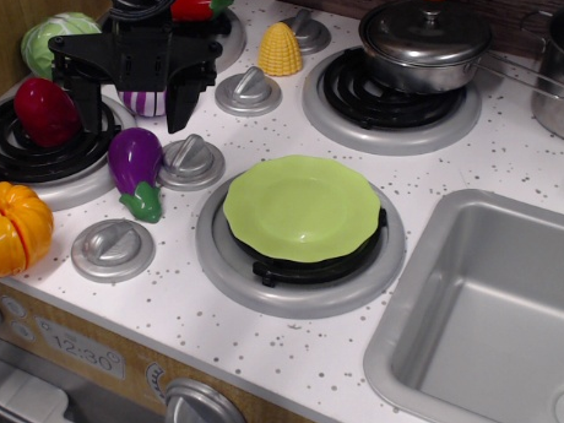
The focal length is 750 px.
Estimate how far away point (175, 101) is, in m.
0.473
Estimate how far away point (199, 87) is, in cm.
45.9
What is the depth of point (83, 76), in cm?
44.2
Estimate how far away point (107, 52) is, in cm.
43.6
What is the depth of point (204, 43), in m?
0.454
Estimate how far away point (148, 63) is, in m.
0.410
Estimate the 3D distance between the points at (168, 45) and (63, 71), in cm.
8.0
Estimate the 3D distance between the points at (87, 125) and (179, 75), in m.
0.068
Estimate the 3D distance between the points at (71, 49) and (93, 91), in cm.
2.9
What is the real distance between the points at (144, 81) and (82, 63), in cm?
4.8
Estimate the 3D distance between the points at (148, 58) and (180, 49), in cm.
4.5
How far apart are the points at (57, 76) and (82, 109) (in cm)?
2.5
